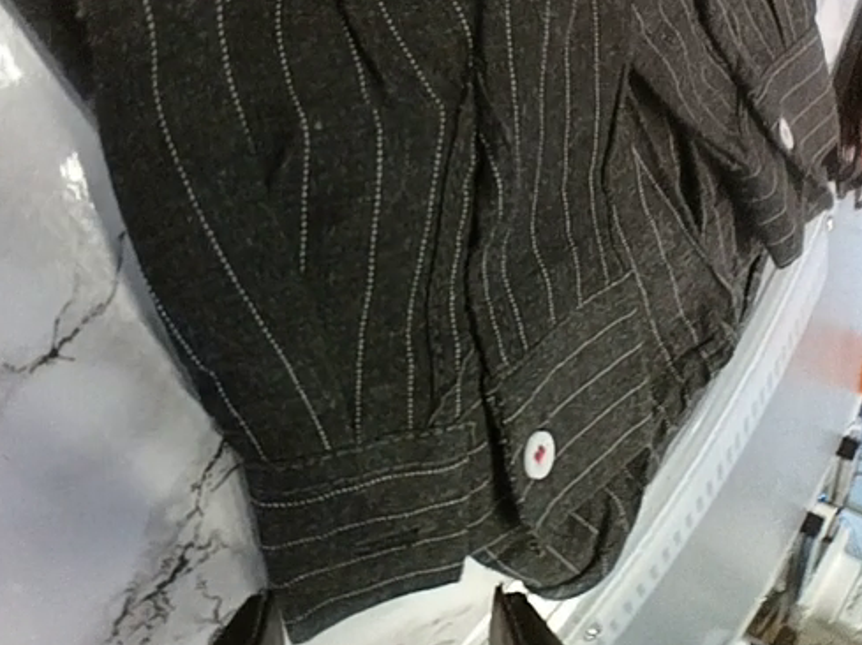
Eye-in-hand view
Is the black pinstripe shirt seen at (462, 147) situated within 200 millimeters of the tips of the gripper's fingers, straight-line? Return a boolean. True
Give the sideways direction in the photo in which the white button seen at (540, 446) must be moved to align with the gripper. Left
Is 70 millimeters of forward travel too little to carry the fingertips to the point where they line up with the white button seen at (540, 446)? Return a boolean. False
